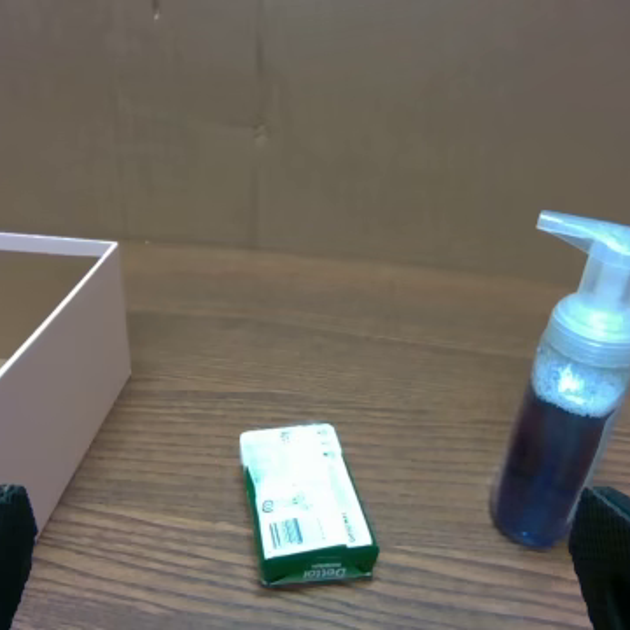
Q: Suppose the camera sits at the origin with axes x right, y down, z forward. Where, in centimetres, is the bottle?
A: (13.5, 2.3, 26.2)
